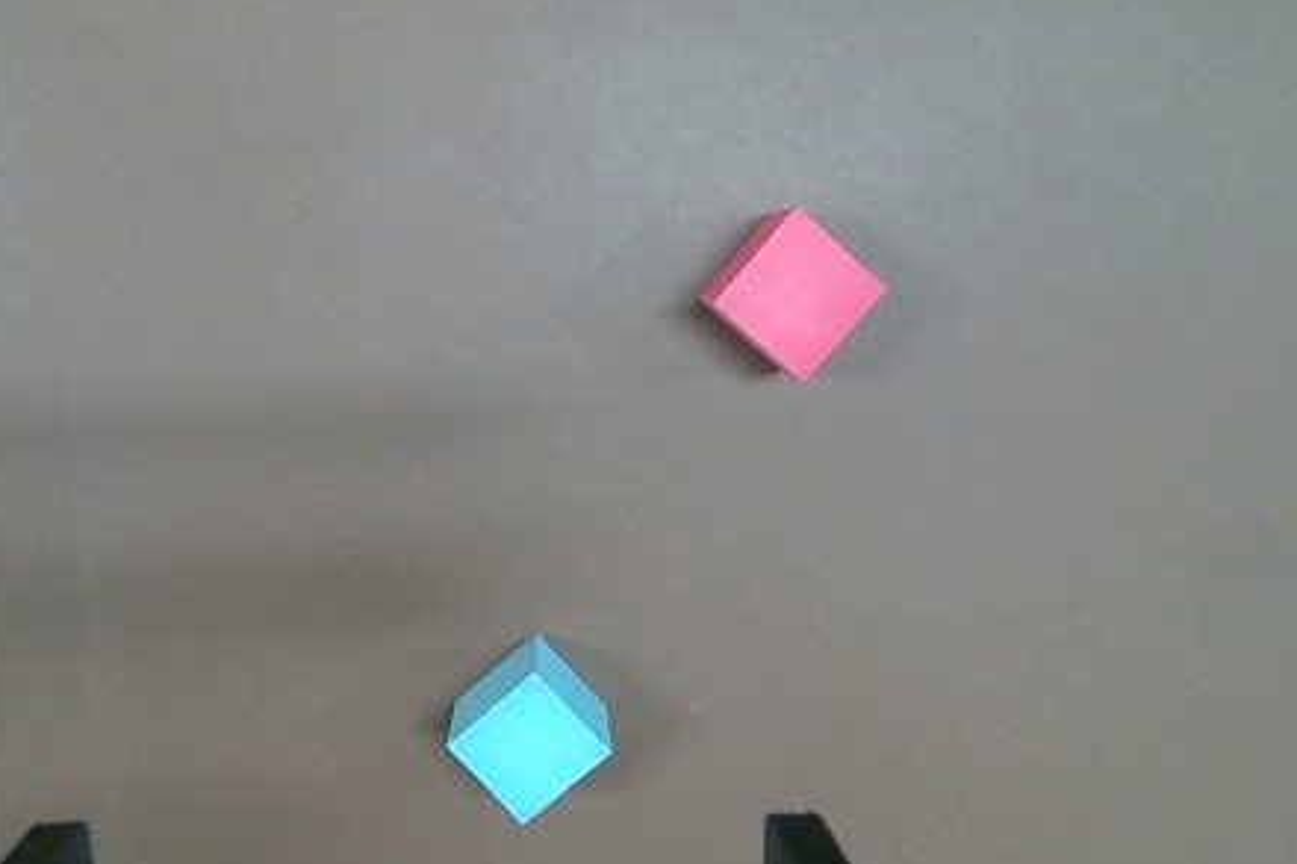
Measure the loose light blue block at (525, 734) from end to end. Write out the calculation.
Real size ≈ 7.4 cm
Endpoints: (478, 782), (580, 679)
Apparent size = √((580 - 478)² + (782 - 679)²) = 145 px
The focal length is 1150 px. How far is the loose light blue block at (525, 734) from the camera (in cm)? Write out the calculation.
Distance = focal length · real size / apparent size = 1150 · 7.4 / 145 = 58.7 cm
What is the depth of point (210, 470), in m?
0.62
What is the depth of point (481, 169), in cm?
59.4
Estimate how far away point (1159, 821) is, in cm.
63.2
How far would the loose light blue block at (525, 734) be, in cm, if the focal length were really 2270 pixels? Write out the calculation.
Distance = focal length · real size / apparent size = 2270 · 7.4 / 145 = 115.8 cm
